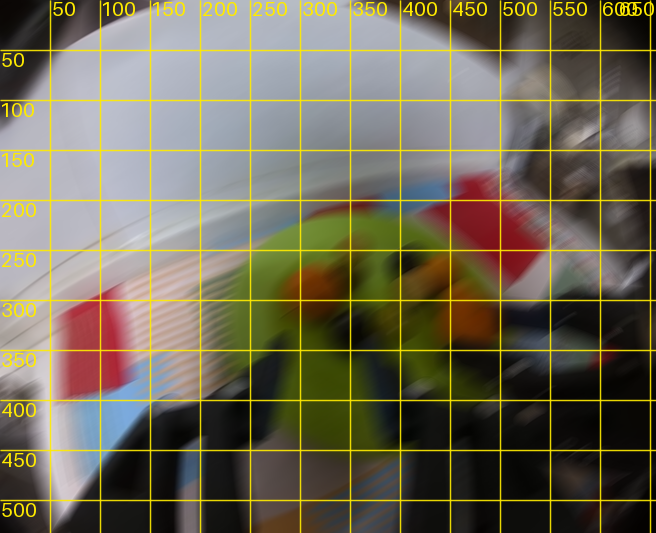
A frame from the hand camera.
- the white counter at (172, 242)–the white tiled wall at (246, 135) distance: 5 in
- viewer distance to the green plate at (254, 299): 7 in
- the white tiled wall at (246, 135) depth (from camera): 7 in
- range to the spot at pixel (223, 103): 6 in
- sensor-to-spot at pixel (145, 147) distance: 6 in
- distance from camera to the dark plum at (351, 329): 6 in
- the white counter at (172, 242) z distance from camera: 8 in
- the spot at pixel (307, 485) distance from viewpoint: 4 in
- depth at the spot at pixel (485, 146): 14 in
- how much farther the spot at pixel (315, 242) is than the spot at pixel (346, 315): 3 in
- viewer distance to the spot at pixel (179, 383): 6 in
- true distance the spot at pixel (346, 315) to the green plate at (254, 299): 3 in
